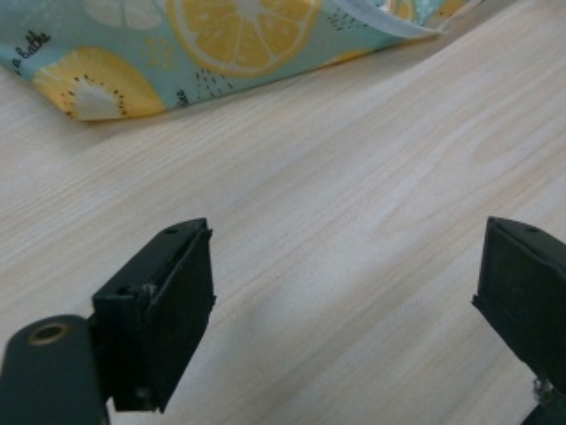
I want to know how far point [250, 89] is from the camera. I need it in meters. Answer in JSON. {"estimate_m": 0.166}
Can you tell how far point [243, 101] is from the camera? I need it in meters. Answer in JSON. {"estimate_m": 0.163}
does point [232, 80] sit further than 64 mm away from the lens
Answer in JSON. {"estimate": true}
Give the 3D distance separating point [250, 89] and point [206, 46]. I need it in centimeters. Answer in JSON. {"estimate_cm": 2.7}
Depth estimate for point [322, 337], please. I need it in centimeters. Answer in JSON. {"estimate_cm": 11.7}
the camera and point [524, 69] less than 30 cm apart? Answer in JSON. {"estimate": true}
